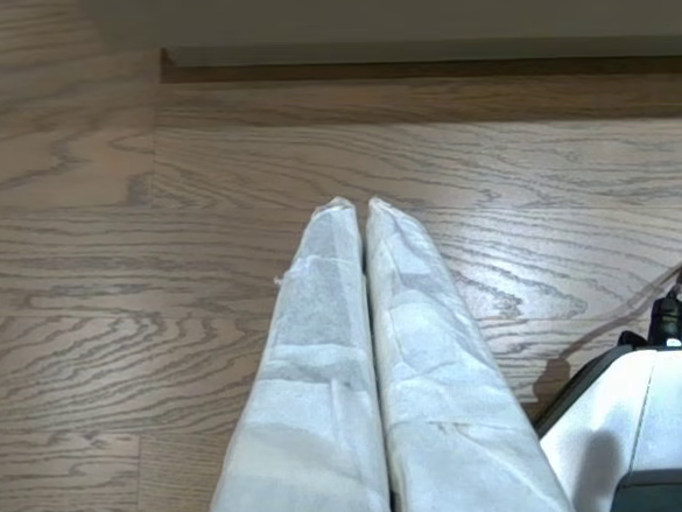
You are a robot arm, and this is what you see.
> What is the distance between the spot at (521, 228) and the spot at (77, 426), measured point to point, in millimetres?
about 545 mm
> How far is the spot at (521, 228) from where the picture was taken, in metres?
about 0.876 m
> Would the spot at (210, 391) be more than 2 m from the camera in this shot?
no
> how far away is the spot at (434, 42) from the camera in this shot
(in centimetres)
about 83.5 cm
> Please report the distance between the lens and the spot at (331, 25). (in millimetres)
about 792 mm
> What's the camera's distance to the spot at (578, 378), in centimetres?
about 61.9 cm
